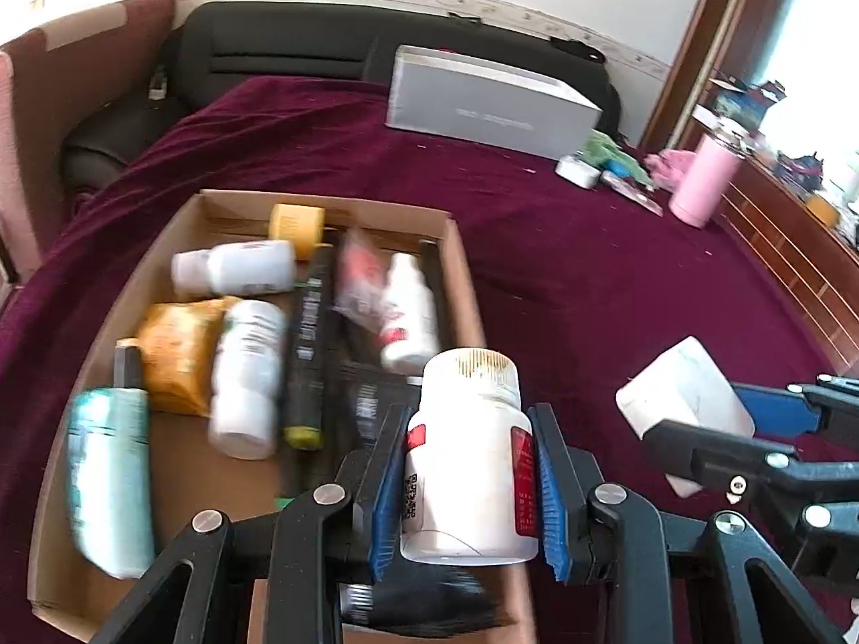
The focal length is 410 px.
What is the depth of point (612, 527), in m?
0.070
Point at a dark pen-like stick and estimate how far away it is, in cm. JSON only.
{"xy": [306, 342], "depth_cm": 19.3}
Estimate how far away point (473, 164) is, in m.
0.472
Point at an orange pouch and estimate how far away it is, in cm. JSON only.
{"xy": [178, 355], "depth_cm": 16.1}
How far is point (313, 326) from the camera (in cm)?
20.2
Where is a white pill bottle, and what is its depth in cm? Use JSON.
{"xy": [467, 463], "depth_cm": 9.2}
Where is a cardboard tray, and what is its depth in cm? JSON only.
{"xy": [457, 263], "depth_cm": 26.8}
